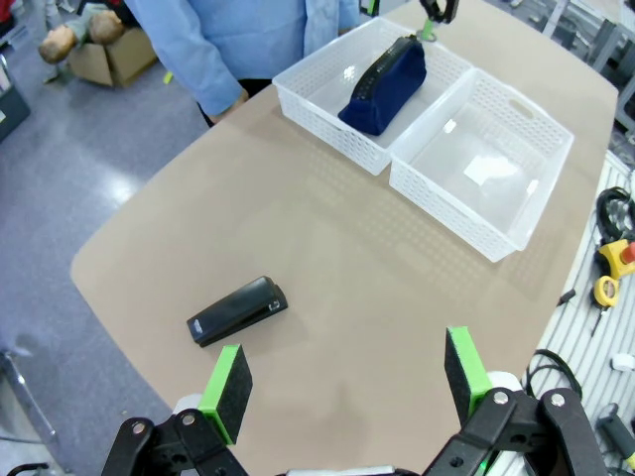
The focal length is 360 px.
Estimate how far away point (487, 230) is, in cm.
42.4
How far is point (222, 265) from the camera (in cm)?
46.4
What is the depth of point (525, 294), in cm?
45.5
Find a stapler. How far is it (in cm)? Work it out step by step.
Pixel: (238, 310)
Edges: (190, 332), (280, 289)
Size in pixels = sqrt((280 - 190)^2 + (332 - 289)^2) = 100 px
Real size: about 11.6 cm
Depth = focal length * real size / size in pixels = 360 * 11.6 / 100 = 41.8 cm
